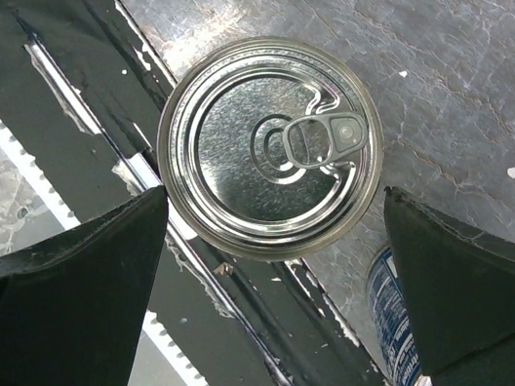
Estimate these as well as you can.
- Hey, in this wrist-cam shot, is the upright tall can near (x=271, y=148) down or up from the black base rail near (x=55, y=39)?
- down
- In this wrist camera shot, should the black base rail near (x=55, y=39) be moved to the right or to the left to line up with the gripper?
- right
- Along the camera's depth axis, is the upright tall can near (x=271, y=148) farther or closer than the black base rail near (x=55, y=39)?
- closer
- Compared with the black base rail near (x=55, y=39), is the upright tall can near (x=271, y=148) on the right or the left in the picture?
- right
